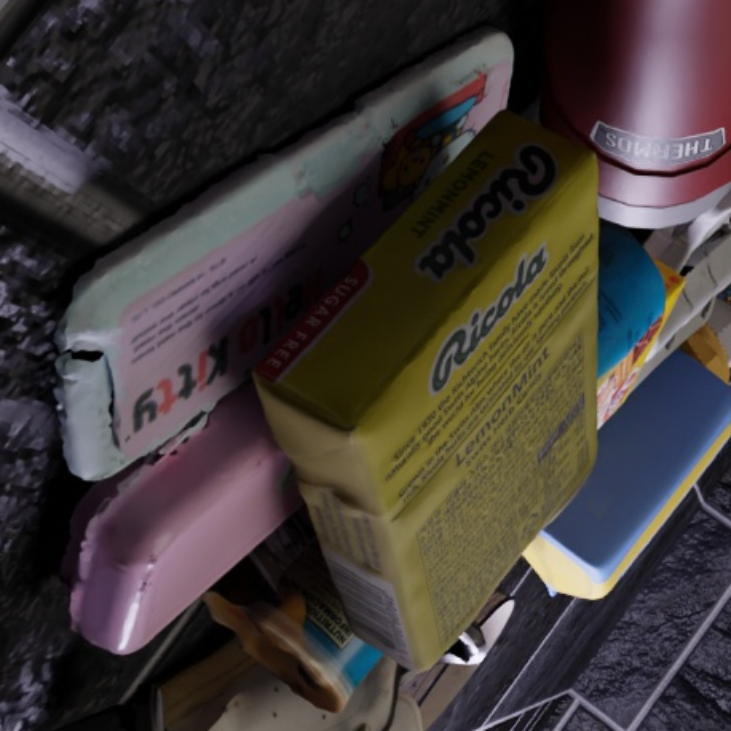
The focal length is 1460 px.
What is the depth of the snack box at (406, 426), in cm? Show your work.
Edge pixels: (519, 116), (410, 669)
Real size across the line of sight ~ 18.7 cm
Size in pixels = sqrt((519 - 410)**2 + (669 - 116)**2) = 564 px
Distance = focal length * real size / size in pixels = 1460 * 18.7 / 564 = 48.4 cm
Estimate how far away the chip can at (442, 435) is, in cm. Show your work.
Edge pixels: (632, 232), (339, 600)
Real size across the line of sight ~ 19.5 cm
Size in pixels = sqrt((632 - 339)**2 + (600 - 232)**2) = 470 px
Distance = focal length * real size / size in pixels = 1460 * 19.5 / 470 = 60.6 cm
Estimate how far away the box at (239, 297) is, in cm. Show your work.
Edge pixels: (440, 50), (123, 653)
Real size across the line of sight ~ 21.8 cm
Size in pixels = sqrt((440 - 123)**2 + (653 - 50)**2) = 681 px
Distance = focal length * real size / size in pixels = 1460 * 21.8 / 681 = 46.7 cm
